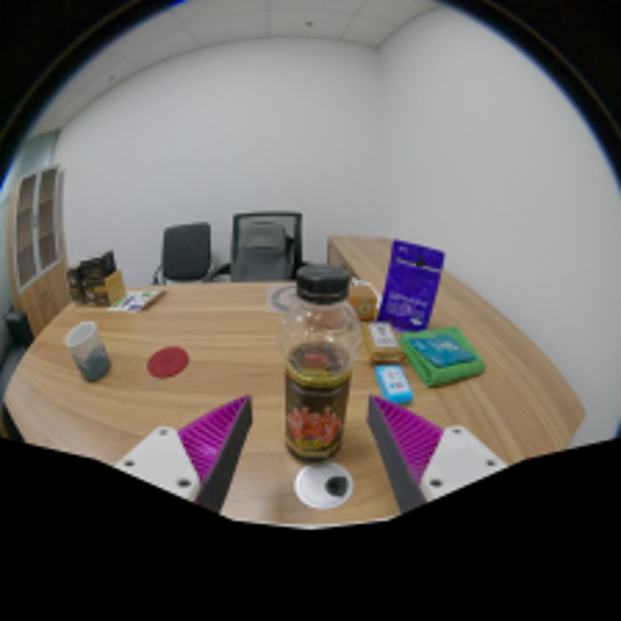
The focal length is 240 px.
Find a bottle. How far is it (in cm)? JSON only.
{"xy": [320, 331], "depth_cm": 18.5}
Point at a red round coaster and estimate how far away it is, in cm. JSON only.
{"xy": [170, 361], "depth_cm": 40.3}
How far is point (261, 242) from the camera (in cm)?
127.6
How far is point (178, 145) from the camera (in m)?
1.31
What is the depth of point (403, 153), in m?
1.26
